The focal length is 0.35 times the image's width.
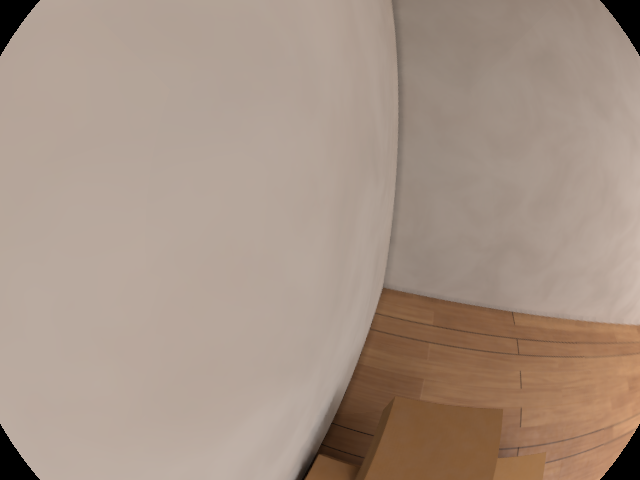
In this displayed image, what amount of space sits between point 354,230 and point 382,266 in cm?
91.1

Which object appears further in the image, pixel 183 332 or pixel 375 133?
pixel 375 133

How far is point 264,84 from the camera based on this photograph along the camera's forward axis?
13.8 centimetres

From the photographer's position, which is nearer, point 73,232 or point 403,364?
point 73,232

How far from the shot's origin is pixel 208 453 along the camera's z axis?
127 mm

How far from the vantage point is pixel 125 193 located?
7.2cm

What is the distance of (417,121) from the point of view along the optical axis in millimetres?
989

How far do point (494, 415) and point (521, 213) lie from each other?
1.124m

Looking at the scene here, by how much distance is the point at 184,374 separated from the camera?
0.114 metres

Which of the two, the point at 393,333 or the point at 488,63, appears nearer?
the point at 488,63

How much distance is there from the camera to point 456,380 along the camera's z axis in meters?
1.006

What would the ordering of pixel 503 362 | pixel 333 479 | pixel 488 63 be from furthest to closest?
pixel 503 362 → pixel 488 63 → pixel 333 479

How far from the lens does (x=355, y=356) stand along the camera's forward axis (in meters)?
1.046

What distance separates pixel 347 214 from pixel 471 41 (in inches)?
46.84

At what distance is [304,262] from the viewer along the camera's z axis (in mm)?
266

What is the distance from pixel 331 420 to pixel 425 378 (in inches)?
24.33

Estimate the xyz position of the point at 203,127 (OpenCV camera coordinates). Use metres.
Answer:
(-0.067, -0.064, 0.104)

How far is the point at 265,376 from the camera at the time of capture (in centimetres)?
21.9

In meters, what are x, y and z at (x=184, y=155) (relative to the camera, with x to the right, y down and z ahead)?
(-0.073, -0.045, 0.098)

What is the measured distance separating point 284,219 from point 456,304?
5.865 feet

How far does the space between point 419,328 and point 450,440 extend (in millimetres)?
1036

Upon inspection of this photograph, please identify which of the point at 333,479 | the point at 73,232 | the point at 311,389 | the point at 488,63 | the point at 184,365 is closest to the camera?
the point at 73,232

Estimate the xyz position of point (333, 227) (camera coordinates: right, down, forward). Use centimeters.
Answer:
(2.1, -1.9, 34.1)
